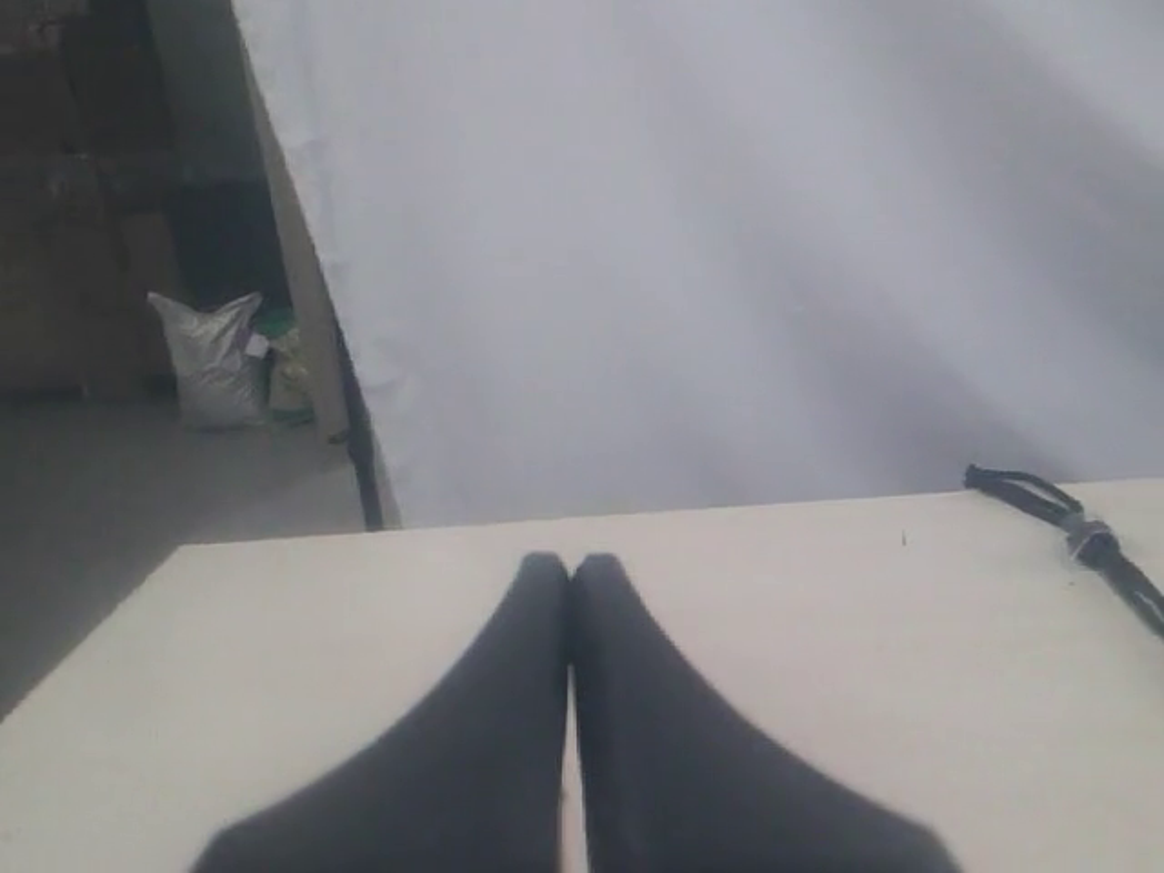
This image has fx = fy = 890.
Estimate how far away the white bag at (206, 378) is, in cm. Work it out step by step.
Real size ≈ 28.4 cm
Opposite edges: (205, 313), (208, 428)
Apparent size = √((208 − 205)² + (428 − 313)²) = 115 px
Distance = focal length × real size ÷ apparent size = 890 × 28.4 ÷ 115 = 219.8 cm
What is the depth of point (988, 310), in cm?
73.5
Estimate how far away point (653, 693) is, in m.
0.081
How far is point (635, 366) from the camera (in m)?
0.775
